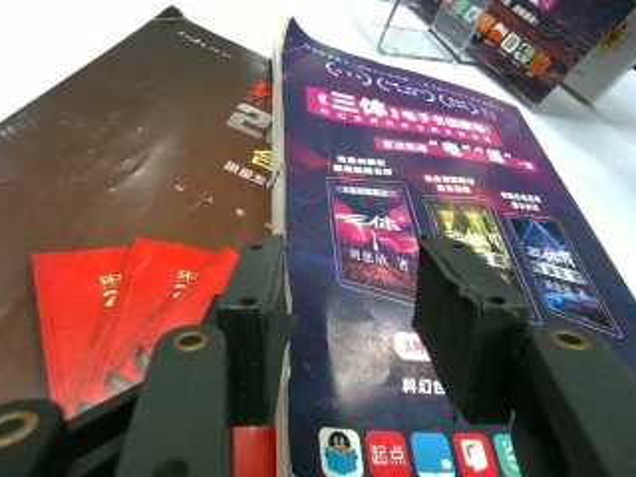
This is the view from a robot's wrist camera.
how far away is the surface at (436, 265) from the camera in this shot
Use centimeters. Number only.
9.0
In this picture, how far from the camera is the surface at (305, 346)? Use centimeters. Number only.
13.2
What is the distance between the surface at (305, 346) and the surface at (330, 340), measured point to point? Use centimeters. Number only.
1.0
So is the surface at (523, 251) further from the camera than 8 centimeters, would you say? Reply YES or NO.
YES
